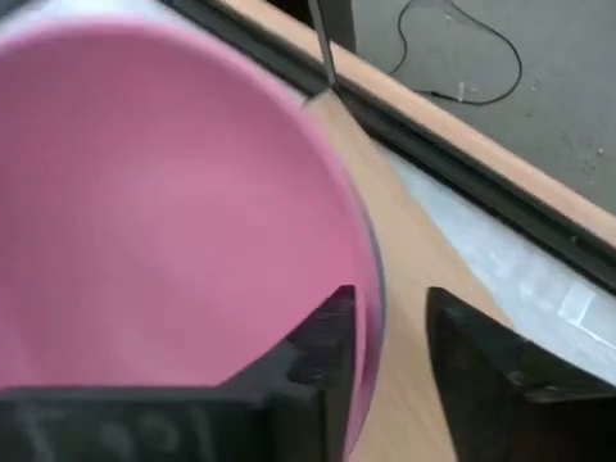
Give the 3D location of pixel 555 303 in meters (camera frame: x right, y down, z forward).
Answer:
(0.152, 0.045, 0.240)

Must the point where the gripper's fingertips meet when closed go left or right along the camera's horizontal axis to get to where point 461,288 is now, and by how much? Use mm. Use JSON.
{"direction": "right", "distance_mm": 60}

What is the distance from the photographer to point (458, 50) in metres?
1.173

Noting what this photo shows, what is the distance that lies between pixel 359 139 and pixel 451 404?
0.194 m

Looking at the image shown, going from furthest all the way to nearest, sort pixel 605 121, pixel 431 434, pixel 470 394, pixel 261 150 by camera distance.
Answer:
pixel 605 121
pixel 431 434
pixel 261 150
pixel 470 394

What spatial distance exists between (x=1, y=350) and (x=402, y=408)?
176mm

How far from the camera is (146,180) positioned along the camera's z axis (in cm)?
16.2

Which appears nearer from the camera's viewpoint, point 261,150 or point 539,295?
point 261,150

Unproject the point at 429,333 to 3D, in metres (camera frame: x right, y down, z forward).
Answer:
(0.029, 0.024, 0.096)

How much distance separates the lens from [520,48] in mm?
1138

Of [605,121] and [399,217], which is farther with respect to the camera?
[605,121]

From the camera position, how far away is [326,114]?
26.2cm

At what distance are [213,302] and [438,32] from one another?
1279 mm

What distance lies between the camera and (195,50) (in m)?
0.131

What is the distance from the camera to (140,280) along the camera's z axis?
0.547 feet

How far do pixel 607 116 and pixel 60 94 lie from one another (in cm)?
130.0

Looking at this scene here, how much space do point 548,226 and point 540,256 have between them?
1.9 cm

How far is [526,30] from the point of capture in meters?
1.146

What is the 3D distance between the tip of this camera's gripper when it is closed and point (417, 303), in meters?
0.123

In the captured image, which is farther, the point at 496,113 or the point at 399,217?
the point at 496,113

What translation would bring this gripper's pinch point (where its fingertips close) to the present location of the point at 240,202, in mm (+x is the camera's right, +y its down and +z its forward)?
(-46, -29, 44)

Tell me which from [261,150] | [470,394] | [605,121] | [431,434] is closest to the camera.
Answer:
[470,394]

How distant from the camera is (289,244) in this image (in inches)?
5.53

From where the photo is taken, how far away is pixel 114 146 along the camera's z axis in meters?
0.157

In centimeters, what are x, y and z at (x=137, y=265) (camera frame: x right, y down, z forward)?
(-6.4, 1.3, 16.7)

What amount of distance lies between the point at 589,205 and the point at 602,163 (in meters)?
0.999

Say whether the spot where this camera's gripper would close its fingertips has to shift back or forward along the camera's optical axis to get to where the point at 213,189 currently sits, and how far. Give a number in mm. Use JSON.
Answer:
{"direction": "forward", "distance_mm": 48}
